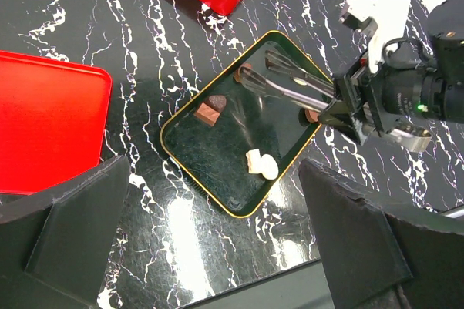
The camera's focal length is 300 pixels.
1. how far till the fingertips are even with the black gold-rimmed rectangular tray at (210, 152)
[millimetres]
186
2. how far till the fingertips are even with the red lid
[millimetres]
198
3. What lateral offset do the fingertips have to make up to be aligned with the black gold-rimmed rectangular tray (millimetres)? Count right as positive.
-12
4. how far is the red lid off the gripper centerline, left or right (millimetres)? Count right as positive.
-241
